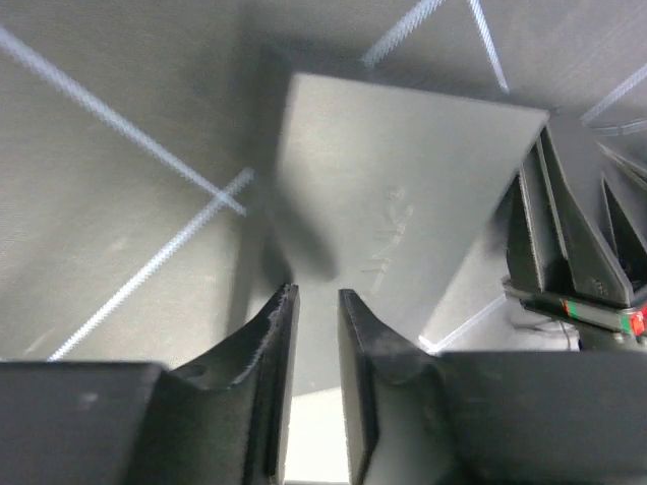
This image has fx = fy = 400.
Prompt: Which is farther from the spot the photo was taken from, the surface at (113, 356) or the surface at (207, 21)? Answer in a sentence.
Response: Between the surface at (113, 356) and the surface at (207, 21), the more distant from the lens is the surface at (113, 356).

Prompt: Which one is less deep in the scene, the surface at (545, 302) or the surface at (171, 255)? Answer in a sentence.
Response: Between the surface at (545, 302) and the surface at (171, 255), the one more in the foreground is the surface at (171, 255).

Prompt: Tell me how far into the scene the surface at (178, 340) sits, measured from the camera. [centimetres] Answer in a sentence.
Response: The surface at (178, 340) is at a depth of 18 centimetres.

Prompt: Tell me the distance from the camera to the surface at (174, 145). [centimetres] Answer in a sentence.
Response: From the lens, the surface at (174, 145) is about 13 centimetres away.

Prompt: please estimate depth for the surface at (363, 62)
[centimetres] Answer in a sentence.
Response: The camera sees the surface at (363, 62) at a depth of 13 centimetres.

